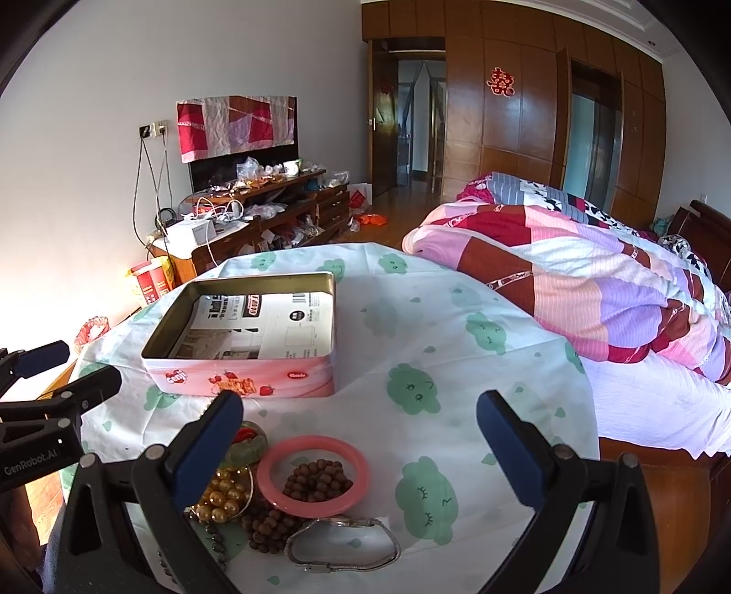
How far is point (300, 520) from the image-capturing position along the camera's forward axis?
137 mm

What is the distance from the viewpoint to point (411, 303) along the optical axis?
13.83 inches

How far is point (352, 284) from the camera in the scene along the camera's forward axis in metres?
0.39

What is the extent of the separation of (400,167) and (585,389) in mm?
4243

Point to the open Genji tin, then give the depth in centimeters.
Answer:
[242, 384], 22.7 centimeters

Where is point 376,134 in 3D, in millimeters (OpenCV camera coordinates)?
(231, -2076, 2807)

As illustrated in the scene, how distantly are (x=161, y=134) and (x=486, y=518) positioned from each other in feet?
5.79

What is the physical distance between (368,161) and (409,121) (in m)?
1.60

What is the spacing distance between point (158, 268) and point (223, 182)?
2.135 ft

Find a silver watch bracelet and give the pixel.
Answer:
[340,546]

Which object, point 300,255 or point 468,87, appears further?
point 468,87

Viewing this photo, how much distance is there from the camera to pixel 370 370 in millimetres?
267

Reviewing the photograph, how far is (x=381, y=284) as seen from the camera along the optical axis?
1.271 feet

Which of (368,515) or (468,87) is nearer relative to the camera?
(368,515)

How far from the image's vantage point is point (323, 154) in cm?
219.7

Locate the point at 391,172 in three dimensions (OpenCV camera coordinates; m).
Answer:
(0.487, -1.922, 3.523)

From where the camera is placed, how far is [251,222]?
4.169 feet

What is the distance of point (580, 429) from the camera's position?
17.7 centimetres

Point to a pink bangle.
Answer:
[313, 473]

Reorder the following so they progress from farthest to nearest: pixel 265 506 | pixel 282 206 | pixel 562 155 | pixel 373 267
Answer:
pixel 562 155, pixel 282 206, pixel 373 267, pixel 265 506
